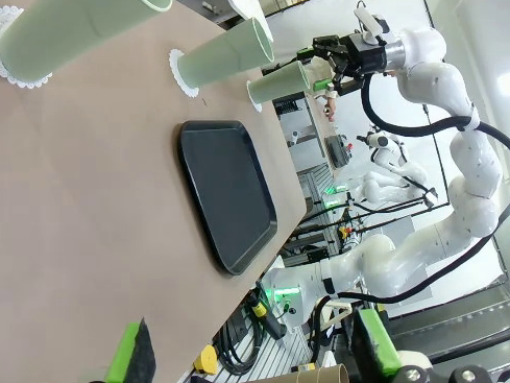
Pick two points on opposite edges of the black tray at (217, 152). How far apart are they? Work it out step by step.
Physical size ≈ 27.7 cm
Edges: (205, 121), (253, 258)
Size in the image = √((253 - 205)² + (258 - 121)²) = 145 px
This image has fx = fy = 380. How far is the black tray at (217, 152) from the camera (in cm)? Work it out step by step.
Distance = focal length · physical size / size in the image = 380 · 27.7 / 145 = 72.6 cm
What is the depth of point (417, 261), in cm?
94.7
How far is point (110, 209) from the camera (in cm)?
38.4
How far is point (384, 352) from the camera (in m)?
0.106
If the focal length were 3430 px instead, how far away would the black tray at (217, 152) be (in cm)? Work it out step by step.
Distance = focal length · physical size / size in the image = 3430 · 27.7 / 145 = 655.2 cm
